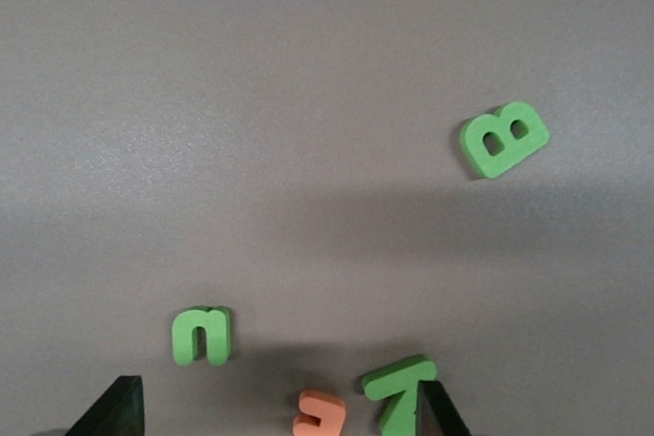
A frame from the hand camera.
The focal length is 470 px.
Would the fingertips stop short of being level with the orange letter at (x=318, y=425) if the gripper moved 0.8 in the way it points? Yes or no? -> yes
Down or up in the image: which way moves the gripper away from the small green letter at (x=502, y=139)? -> down
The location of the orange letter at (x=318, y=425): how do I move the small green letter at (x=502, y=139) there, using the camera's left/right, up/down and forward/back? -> left: 2.9 in, down: 4.8 in, forward: 0.5 in
